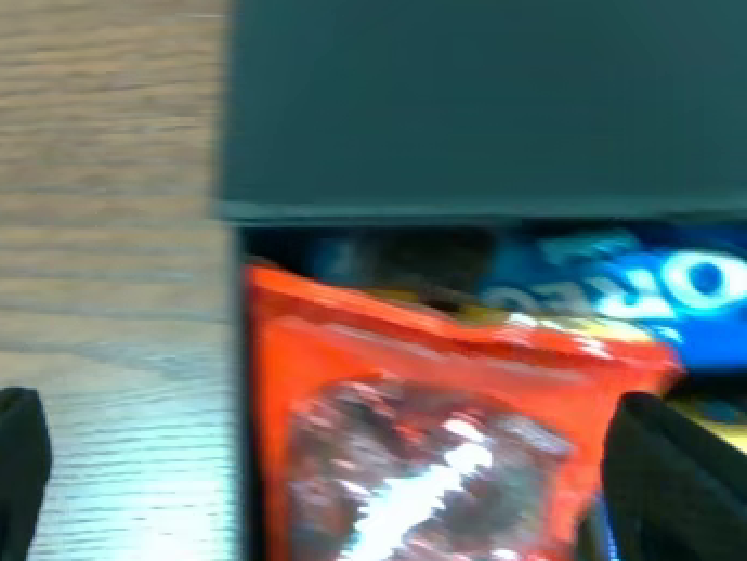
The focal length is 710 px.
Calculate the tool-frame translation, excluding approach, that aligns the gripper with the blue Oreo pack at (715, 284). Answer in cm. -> 12.4 to the right, then 5.4 down
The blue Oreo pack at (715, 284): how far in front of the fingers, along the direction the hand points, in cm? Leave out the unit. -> 11.1
